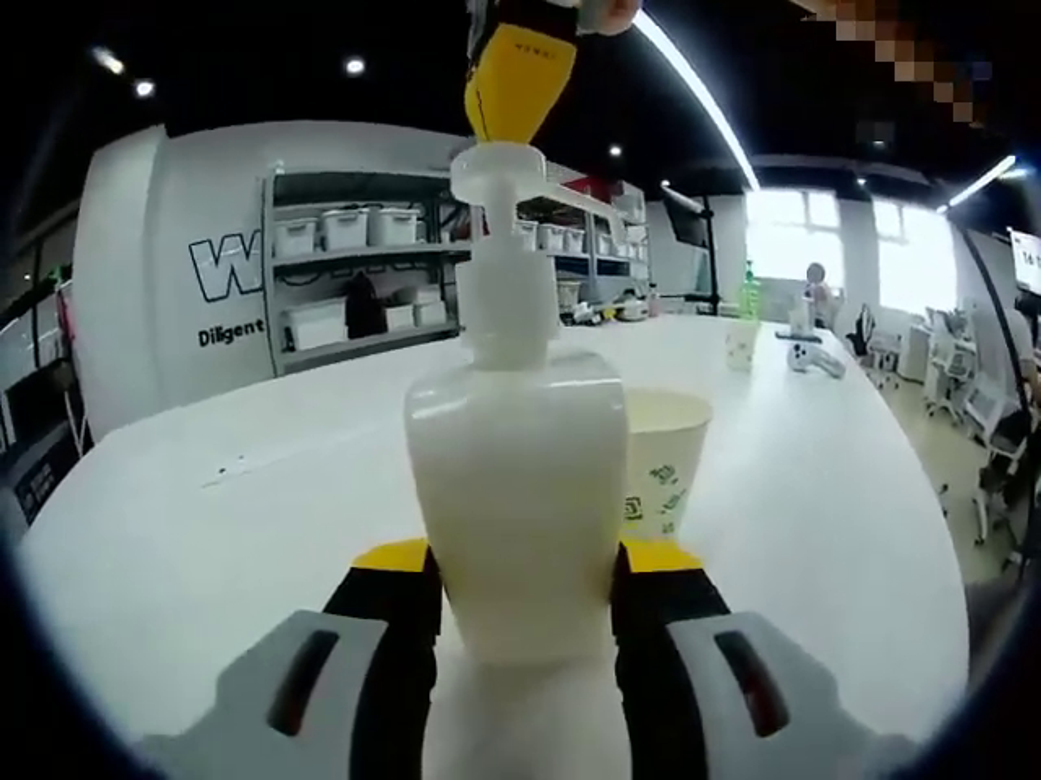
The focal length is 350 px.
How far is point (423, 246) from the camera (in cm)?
222.5
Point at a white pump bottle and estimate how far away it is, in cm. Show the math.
Location: (514, 431)
Opposite edges: (407, 403), (623, 403)
Size in pixels = 623 - 407 = 216 px
True size ~ 5.6 cm
Depth = focal length * true size / size in pixels = 350 * 5.6 / 216 = 9.1 cm
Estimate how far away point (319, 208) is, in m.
2.10
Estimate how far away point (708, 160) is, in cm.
371.2
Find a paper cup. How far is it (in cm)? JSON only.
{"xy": [656, 502], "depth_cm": 15.7}
